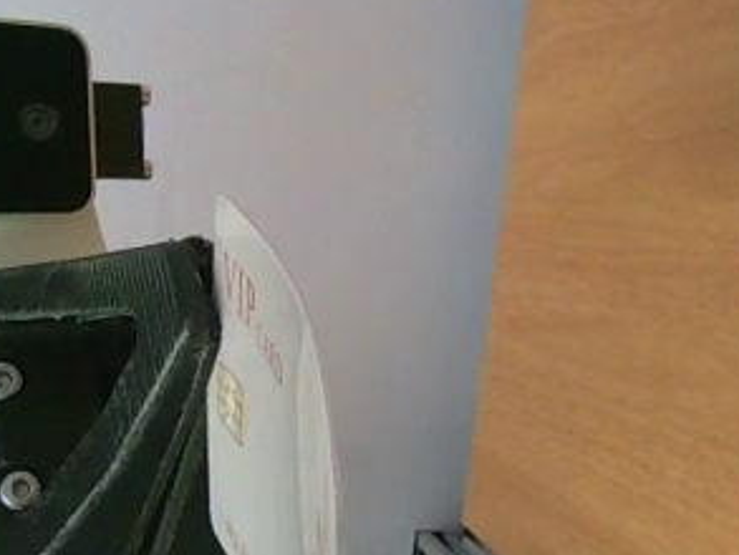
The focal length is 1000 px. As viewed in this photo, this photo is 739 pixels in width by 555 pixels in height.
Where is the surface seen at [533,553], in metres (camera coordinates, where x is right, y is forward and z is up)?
(0.094, 0.561, -0.159)

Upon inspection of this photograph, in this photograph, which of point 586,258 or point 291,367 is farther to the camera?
point 586,258

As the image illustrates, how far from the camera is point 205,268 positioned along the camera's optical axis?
14.4 centimetres

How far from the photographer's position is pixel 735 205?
41.5 centimetres

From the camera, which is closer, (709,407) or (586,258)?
(709,407)

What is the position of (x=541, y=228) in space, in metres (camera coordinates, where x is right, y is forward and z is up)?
(0.101, 0.601, 0.028)

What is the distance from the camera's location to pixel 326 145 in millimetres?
709

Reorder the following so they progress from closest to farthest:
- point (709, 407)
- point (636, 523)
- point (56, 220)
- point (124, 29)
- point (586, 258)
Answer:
point (56, 220) → point (709, 407) → point (636, 523) → point (586, 258) → point (124, 29)

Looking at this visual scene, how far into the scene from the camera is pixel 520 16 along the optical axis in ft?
2.390

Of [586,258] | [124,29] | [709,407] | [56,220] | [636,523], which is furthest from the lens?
[124,29]

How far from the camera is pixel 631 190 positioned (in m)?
0.500

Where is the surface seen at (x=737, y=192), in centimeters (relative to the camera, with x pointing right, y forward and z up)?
(14.9, 41.5, 3.3)

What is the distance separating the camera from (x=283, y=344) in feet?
0.390

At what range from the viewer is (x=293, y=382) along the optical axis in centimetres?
11.4

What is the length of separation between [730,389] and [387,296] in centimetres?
35.2

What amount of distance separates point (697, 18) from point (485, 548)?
357mm

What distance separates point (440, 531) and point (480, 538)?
0.375 ft

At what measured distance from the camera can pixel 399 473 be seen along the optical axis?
743mm

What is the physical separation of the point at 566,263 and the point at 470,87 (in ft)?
0.689

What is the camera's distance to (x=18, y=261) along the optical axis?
0.714 ft

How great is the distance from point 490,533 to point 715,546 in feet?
0.800

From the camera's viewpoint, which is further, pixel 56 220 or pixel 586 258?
pixel 586 258

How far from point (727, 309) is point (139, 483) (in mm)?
315
